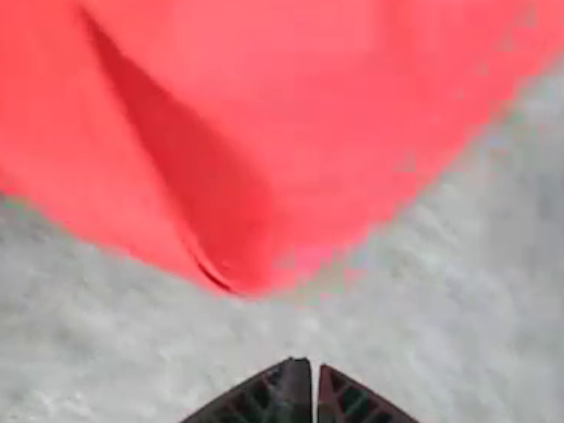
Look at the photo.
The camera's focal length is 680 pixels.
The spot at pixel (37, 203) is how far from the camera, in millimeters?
223

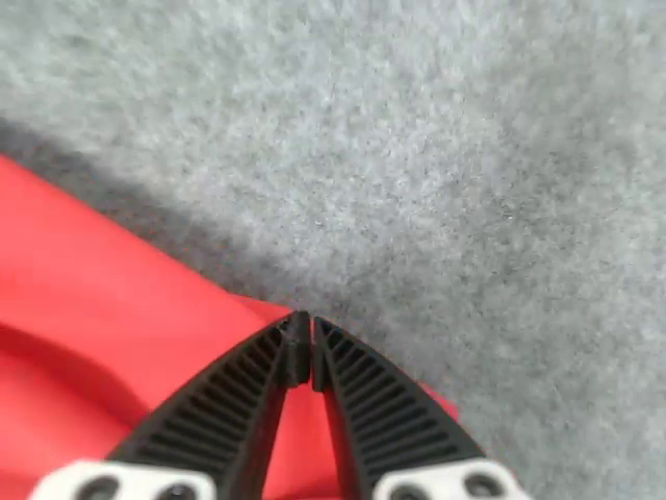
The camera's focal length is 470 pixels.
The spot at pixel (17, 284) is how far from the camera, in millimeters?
123

